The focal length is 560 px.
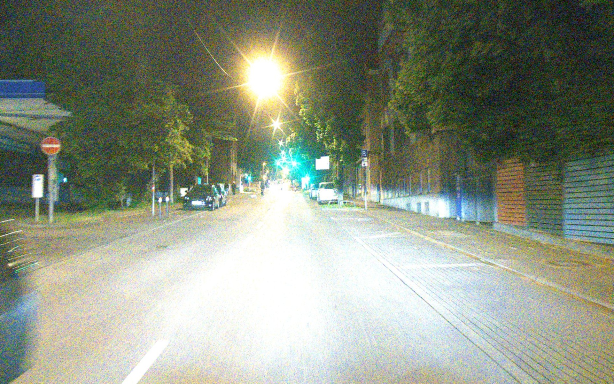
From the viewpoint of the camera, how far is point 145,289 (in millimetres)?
8042

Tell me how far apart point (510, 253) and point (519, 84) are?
7114 mm

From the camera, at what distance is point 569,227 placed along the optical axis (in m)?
12.6

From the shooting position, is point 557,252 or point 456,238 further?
point 456,238

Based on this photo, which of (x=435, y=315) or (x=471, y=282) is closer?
(x=435, y=315)

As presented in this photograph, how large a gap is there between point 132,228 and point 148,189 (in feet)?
46.1

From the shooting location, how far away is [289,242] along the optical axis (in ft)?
47.8

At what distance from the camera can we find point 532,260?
10480 mm

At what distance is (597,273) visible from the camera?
885 cm

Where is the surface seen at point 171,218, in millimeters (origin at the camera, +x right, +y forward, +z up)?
(-5629, 23435, -1050)

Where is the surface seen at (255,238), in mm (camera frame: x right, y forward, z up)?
(-1423, 15429, -1227)

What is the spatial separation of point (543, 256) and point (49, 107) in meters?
24.7

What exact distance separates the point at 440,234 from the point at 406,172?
1392cm

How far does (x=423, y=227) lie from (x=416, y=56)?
522 cm

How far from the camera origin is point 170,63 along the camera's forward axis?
37.4m

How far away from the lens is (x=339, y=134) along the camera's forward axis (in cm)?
3272

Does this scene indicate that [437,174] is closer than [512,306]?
No

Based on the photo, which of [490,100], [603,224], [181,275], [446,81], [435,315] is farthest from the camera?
[490,100]

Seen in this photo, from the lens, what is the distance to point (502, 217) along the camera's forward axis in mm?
17083

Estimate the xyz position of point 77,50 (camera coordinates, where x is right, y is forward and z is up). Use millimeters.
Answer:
(-10226, 24972, 6005)

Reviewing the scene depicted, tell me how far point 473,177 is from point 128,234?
1374 cm

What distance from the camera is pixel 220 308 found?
22.4 ft

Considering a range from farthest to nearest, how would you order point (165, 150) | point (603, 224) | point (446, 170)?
point (165, 150)
point (446, 170)
point (603, 224)
